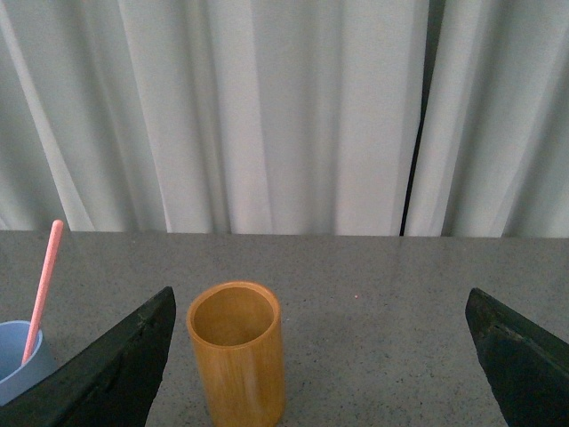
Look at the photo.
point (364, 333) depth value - 45 cm
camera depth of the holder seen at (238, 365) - 28 cm
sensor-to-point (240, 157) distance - 59 cm
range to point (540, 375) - 7 cm
